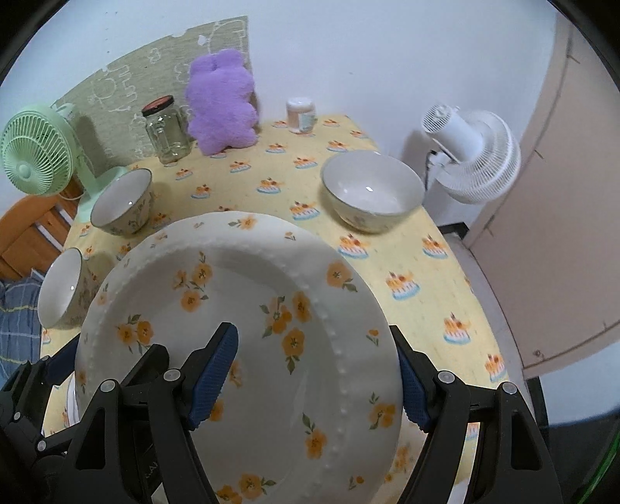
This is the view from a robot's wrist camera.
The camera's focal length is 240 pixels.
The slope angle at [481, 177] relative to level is 61 deg.
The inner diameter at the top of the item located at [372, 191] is 11.9 cm.
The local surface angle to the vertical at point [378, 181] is 38 deg.
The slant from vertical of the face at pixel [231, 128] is 7 deg.
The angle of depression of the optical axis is 56 deg.
